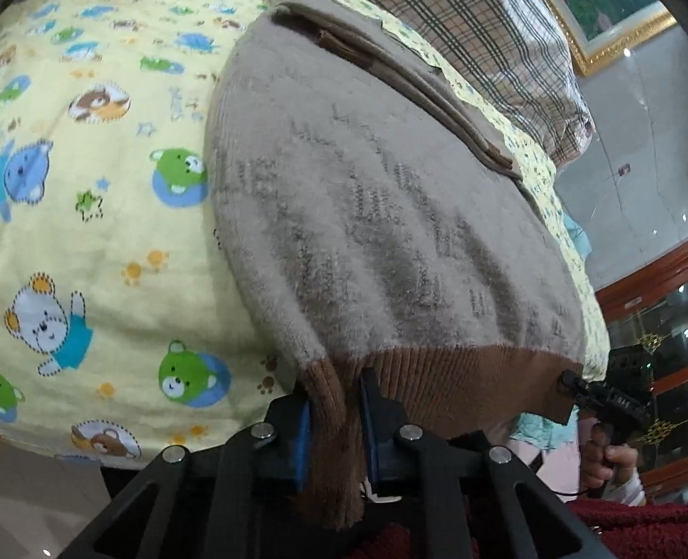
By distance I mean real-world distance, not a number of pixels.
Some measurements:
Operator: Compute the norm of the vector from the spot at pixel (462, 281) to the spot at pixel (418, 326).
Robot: The spot at pixel (462, 281) and the spot at pixel (418, 326) sit about 1.7 inches from each other.
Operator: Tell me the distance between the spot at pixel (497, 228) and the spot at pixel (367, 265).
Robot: The distance of the spot at pixel (497, 228) from the spot at pixel (367, 265) is about 6.8 inches.
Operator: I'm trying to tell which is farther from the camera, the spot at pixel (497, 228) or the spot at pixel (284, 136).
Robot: Seen from the camera, of the spot at pixel (497, 228) and the spot at pixel (284, 136) the further one is the spot at pixel (497, 228).
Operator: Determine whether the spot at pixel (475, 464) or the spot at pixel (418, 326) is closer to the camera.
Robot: When the spot at pixel (475, 464) and the spot at pixel (418, 326) are compared by distance to the camera, the closer is the spot at pixel (475, 464).
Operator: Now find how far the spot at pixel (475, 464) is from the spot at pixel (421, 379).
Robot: The segment joining the spot at pixel (421, 379) and the spot at pixel (475, 464) has a length of 2.2 inches.
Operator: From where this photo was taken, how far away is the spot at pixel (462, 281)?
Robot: The distance between the camera and the spot at pixel (462, 281) comes out to 5.6 inches.
